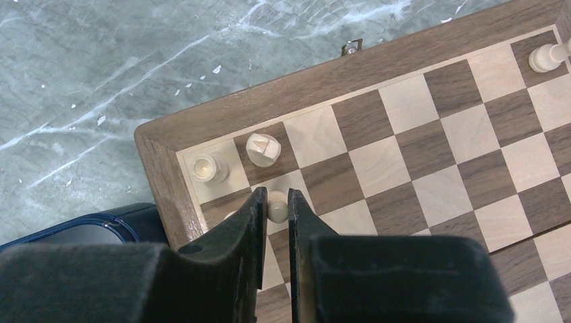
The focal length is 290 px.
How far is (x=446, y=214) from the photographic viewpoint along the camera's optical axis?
0.177 m

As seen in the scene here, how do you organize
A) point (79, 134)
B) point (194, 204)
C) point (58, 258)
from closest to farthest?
point (58, 258) < point (194, 204) < point (79, 134)

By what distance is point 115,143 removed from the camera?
0.624 feet

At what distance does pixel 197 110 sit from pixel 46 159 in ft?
0.357

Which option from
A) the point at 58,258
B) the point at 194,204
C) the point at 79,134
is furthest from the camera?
the point at 79,134

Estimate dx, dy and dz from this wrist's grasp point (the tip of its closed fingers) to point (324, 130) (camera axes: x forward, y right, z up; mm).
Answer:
(25, 26, 36)

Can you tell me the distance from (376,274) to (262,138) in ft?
0.357

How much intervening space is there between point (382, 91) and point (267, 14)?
9.5 centimetres

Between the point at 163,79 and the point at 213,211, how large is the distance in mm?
96

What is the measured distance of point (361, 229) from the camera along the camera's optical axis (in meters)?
0.173

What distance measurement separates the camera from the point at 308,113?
17.4cm

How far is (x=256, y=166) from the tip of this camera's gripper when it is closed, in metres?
0.030

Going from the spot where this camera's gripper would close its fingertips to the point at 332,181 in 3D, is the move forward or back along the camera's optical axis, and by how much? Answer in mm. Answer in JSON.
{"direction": "forward", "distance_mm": 24}

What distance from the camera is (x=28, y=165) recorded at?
18.6cm

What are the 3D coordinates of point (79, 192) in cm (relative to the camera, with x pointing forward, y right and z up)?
(18.7, -13.7, -2.1)

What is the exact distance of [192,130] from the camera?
169 millimetres

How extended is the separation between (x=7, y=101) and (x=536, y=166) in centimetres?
34.0

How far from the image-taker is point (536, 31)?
0.608 ft

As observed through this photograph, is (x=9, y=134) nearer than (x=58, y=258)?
No

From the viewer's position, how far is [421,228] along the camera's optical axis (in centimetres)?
17.5

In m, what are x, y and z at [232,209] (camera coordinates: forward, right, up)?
(0.169, -0.034, -0.029)

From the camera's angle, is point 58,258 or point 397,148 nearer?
point 58,258

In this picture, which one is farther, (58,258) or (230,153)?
(230,153)

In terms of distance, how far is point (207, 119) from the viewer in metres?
0.170

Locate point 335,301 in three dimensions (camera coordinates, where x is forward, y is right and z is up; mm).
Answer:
(30, 5, -14)

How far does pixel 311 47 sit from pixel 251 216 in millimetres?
139

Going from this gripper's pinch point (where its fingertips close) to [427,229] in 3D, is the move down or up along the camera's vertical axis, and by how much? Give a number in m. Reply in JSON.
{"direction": "down", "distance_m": 0.023}
